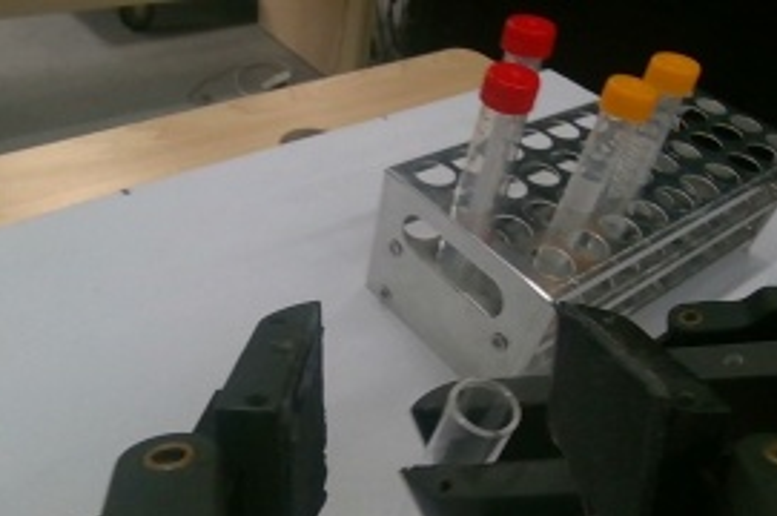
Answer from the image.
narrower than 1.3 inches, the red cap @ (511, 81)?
yep

